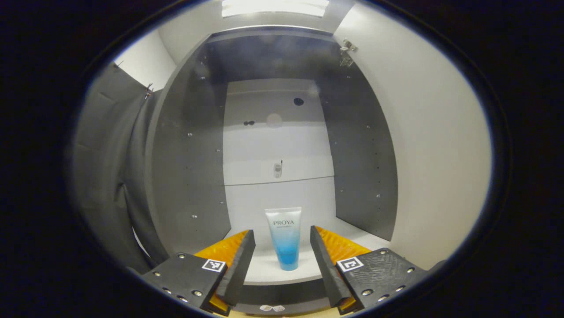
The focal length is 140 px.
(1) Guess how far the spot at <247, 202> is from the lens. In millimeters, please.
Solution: It's roughly 432 mm from the lens.
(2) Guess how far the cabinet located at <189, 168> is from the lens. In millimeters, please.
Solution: It's roughly 224 mm from the lens.
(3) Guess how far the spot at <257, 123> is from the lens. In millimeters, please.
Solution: It's roughly 483 mm from the lens.
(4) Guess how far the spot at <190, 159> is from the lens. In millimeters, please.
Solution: It's roughly 231 mm from the lens.
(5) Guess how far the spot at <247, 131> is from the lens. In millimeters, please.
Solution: It's roughly 475 mm from the lens.
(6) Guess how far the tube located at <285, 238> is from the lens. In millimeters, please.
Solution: It's roughly 181 mm from the lens.
